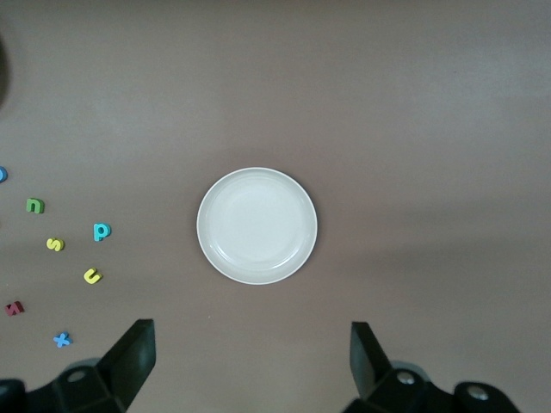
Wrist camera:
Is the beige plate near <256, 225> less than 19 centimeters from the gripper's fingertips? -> no
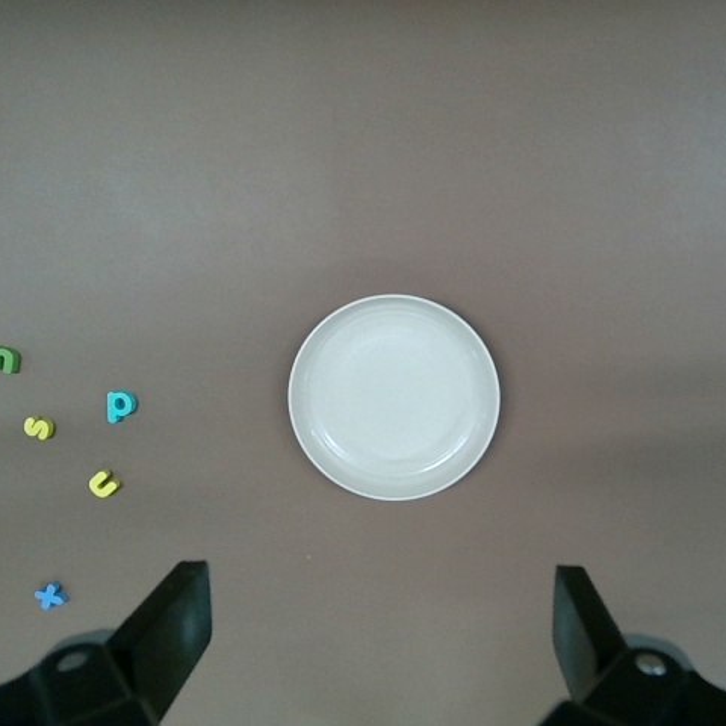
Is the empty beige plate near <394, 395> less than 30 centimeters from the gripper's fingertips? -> no
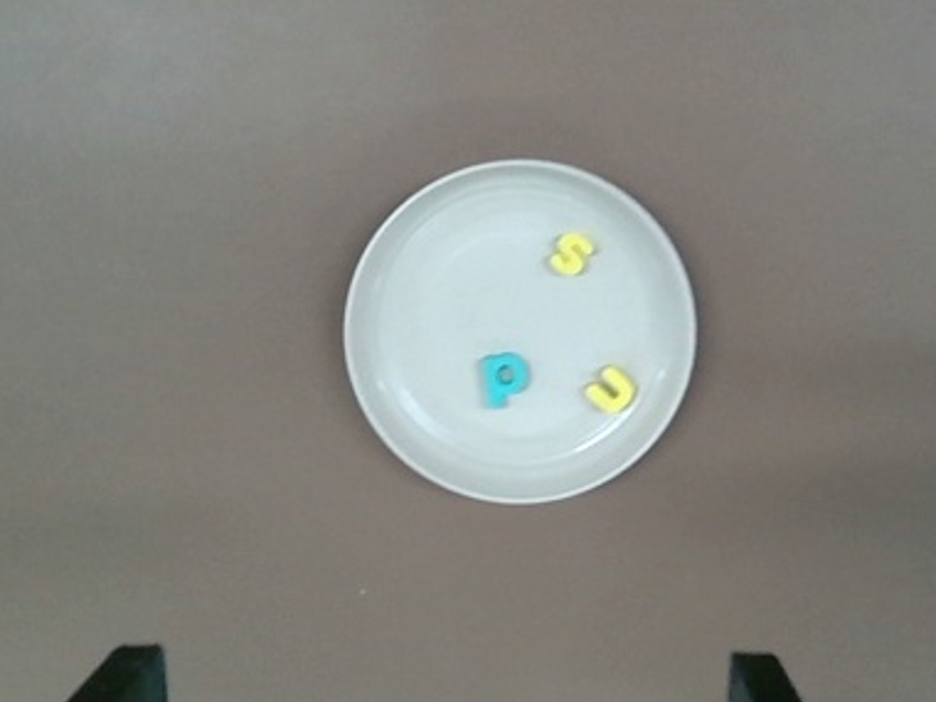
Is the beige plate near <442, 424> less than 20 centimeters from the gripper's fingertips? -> no
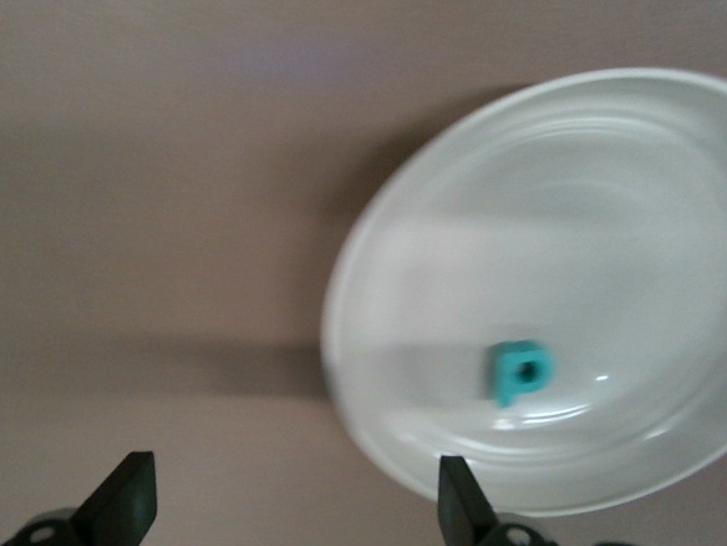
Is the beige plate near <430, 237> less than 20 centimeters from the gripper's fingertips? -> yes
